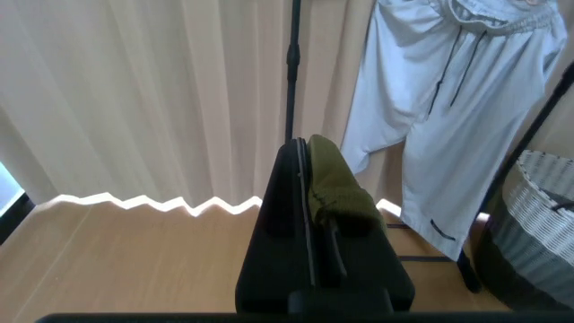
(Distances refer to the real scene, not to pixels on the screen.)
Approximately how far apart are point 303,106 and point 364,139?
0.834 ft

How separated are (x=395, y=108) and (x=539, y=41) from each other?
1.135 feet

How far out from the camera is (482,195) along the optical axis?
0.810 meters

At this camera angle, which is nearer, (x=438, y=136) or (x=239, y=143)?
(x=438, y=136)

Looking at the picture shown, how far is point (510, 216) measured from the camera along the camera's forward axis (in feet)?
3.239

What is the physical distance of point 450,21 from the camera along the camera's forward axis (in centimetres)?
68.4

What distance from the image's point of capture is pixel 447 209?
0.911 metres

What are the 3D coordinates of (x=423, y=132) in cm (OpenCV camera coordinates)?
(39.9, -8.1, 84.9)

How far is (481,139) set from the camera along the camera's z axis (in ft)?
2.441

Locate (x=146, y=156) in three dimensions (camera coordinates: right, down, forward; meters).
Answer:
(-0.577, -0.015, 1.216)

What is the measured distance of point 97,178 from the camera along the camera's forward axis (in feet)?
4.349

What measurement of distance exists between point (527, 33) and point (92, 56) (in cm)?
116.1

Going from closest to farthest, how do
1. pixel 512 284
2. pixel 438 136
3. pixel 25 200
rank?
1. pixel 438 136
2. pixel 512 284
3. pixel 25 200

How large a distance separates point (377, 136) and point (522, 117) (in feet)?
1.363

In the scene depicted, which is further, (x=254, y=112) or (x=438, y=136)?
(x=254, y=112)

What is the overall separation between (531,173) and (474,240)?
344mm

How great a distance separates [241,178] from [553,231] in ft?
3.507

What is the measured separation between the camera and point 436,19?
0.706 m

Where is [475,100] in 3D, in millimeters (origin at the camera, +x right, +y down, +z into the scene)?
(463, -146, 713)

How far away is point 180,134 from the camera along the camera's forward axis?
3.686 ft

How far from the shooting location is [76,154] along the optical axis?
123.1 centimetres

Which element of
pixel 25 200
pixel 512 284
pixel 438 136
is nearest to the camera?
pixel 438 136

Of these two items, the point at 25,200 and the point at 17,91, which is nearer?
the point at 17,91
